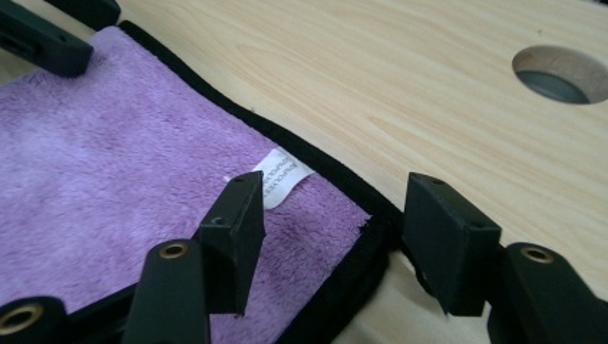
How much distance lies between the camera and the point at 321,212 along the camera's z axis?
12.3 cm

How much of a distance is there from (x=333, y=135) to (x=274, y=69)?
0.061 metres

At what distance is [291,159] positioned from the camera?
13.4 centimetres

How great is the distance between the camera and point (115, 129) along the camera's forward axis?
0.149 m

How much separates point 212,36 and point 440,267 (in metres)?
0.198

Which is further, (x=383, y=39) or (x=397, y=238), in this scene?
(x=383, y=39)

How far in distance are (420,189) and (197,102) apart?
118 millimetres

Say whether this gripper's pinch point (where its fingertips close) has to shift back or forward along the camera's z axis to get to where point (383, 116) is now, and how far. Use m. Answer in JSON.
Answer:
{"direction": "forward", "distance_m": 0.049}

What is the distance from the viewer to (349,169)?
0.136 meters

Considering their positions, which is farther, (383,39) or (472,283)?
(383,39)

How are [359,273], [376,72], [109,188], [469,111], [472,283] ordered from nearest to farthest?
[472,283]
[359,273]
[109,188]
[469,111]
[376,72]

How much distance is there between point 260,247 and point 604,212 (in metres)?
0.140

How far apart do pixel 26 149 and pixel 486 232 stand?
0.611ft

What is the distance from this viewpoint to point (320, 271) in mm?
112

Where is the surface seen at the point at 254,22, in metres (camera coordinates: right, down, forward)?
(-0.034, -0.104, 0.215)

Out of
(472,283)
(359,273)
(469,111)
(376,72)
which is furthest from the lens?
(376,72)

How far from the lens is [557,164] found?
140mm

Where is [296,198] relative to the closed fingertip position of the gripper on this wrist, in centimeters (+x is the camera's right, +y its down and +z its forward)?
(-1.2, 0.4, 1.4)

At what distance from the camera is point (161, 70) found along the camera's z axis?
0.544ft

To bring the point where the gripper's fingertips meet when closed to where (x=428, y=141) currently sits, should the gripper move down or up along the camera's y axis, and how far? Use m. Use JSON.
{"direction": "up", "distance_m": 0.021}

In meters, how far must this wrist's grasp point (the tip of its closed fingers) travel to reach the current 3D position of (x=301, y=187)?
0.019

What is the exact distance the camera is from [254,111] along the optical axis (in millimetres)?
168

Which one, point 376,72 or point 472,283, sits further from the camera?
point 376,72

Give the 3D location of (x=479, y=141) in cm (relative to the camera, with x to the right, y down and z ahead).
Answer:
(8.5, -1.5, 14.9)

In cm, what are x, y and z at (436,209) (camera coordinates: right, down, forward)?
(3.4, 1.0, 7.8)

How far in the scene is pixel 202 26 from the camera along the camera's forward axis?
8.47 inches
